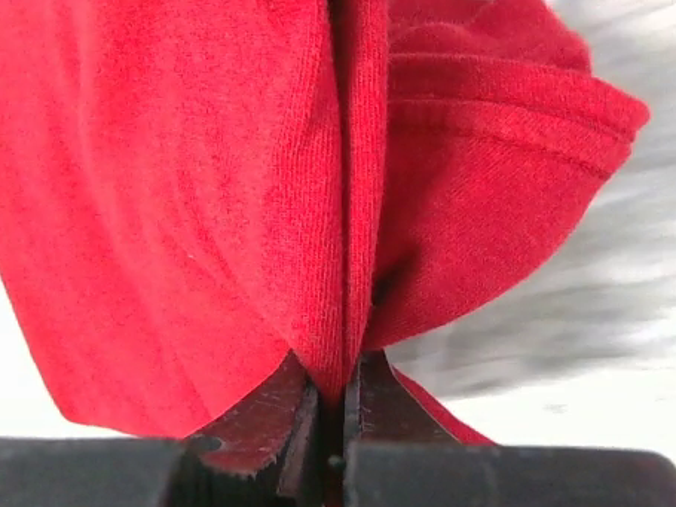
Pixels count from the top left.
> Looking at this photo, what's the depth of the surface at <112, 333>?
I'd estimate 24.9 centimeters.
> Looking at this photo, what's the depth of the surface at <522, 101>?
I'd estimate 13.6 centimeters.
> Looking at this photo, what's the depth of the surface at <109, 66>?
I'd estimate 16.3 centimeters.
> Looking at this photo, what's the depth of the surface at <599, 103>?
I'd estimate 13.6 centimeters.
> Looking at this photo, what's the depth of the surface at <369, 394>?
I'd estimate 9.5 centimeters.
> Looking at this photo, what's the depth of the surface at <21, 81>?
I'd estimate 22.8 centimeters.
